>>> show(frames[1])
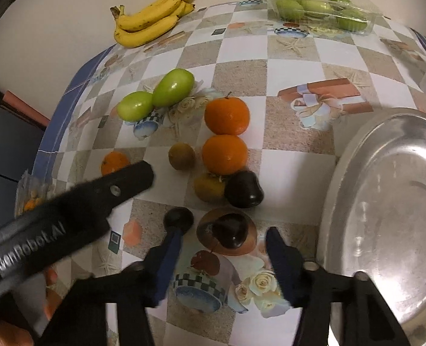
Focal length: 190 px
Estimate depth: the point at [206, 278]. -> 13.7 centimetres
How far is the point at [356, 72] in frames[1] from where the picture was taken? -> 14.4 centimetres
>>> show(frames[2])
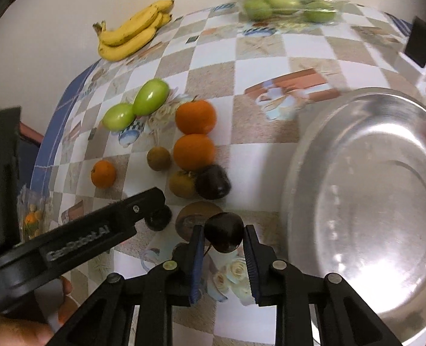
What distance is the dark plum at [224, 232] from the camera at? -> 11.0 centimetres
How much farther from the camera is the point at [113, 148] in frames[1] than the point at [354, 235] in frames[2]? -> 12.3 centimetres
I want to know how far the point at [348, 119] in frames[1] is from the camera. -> 13.6 centimetres
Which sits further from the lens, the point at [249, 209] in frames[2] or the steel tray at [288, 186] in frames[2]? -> the point at [249, 209] in frames[2]
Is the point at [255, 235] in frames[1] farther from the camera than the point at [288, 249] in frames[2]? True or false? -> true
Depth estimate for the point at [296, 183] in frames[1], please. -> 13.9 centimetres
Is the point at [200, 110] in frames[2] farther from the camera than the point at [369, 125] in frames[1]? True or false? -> true
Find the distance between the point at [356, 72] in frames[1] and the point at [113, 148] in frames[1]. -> 32.8 centimetres
